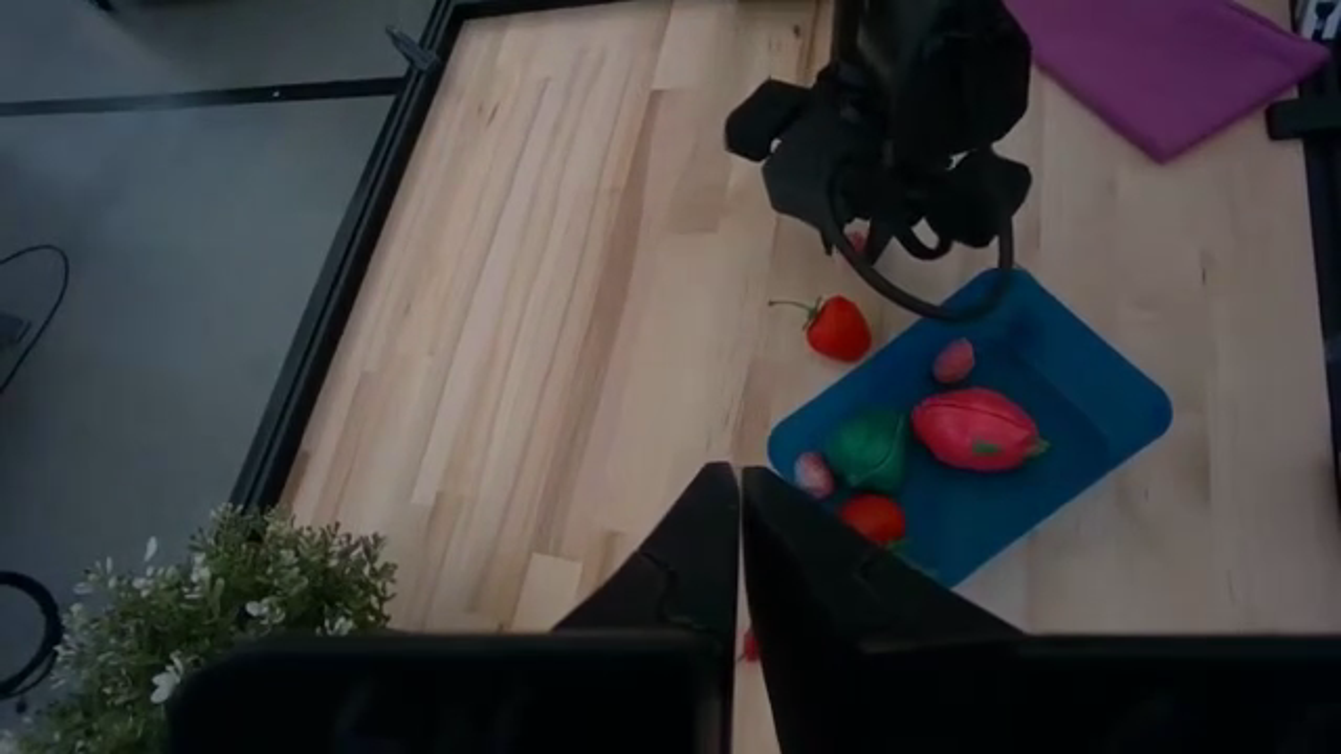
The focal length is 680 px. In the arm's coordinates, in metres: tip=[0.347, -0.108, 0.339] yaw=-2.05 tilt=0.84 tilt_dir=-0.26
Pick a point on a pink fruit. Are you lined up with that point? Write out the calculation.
Pink fruit: pixel (952, 367)
Going straight down, the gripper lands at: (831, 662)
Error right in the image: about 0.095 m
Error up in the image: about 0.171 m
Image right, in the arm's axes = (cos(yaw), sin(yaw)) = (cos(-2.05), sin(-2.05)) = (-0.461, -0.887)
Image up, in the arm's axes = (-sin(yaw), cos(yaw)) = (0.887, -0.461)
Move = error right * image right + error up * image up = 0.095 * (-0.461, -0.887) + 0.171 * (0.887, -0.461) = (0.108, -0.163) m
New position = tip + move = (0.347, -0.108) + (0.108, -0.163) = (0.455, -0.271) m
Distance to move = sqrt(0.108^2 + (-0.163)^2) = 0.196 m
Lined up (within 0.02 m)? 0.196 >= 0.02, so no
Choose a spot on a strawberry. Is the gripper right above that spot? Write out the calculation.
Strawberry: pixel (834, 323)
Going straight down, the gripper lands at: (831, 662)
Error right in the image: about 0.025 m
Error up in the image: about 0.212 m
Image right, in the arm's axes = (cos(yaw), sin(yaw)) = (cos(-2.05), sin(-2.05)) = (-0.461, -0.887)
Image up, in the arm's axes = (-sin(yaw), cos(yaw)) = (0.887, -0.461)
Move = error right * image right + error up * image up = 0.025 * (-0.461, -0.887) + 0.212 * (0.887, -0.461) = (0.177, -0.120) m
New position = tip + move = (0.347, -0.108) + (0.177, -0.120) = (0.524, -0.228) m
Distance to move = sqrt(0.177^2 + (-0.120)^2) = 0.214 m
Lined up (within 0.02 m)? 0.214 >= 0.02, so no
